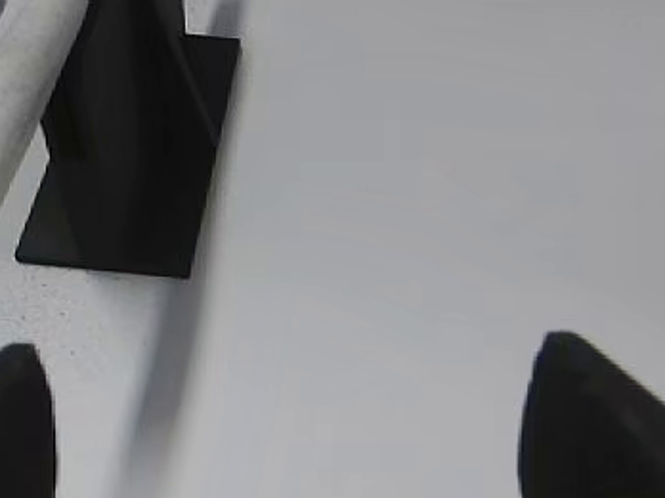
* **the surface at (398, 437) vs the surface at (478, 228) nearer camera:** The surface at (398, 437)
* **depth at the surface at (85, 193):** 0.37 metres
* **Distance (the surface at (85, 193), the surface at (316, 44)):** 0.18 metres
